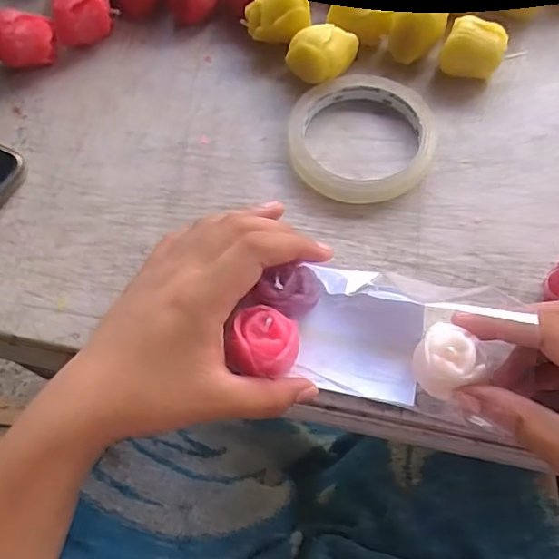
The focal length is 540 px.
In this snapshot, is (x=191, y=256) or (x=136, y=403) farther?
(x=191, y=256)

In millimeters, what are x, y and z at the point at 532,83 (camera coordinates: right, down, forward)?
(173, -134, 373)

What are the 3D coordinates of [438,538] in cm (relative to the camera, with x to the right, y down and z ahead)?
(11.8, 19.3, 40.5)

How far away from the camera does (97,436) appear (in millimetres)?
248

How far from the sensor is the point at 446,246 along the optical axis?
1.054 feet

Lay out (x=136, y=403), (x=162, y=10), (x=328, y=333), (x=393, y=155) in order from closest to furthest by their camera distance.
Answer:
(x=136, y=403) < (x=328, y=333) < (x=393, y=155) < (x=162, y=10)

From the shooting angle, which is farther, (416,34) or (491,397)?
(416,34)

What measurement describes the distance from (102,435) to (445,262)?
0.678 feet

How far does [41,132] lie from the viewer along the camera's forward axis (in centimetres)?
36.9

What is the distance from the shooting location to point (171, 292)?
259mm

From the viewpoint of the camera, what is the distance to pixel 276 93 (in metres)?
0.37

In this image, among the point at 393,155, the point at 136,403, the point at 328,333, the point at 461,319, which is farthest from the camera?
the point at 393,155

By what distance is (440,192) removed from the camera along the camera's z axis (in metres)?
0.34

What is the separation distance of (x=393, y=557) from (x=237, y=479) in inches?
5.25

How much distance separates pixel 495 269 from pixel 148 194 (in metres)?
0.21

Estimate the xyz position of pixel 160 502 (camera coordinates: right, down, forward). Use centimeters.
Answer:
(-7.5, 14.1, 34.4)

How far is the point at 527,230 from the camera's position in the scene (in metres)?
0.33

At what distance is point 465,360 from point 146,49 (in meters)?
0.31

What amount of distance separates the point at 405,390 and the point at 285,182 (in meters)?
0.15

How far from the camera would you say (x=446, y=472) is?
44.4cm

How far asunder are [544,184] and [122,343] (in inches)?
10.49

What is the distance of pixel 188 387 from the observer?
25.3 cm

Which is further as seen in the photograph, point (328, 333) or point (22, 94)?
point (22, 94)
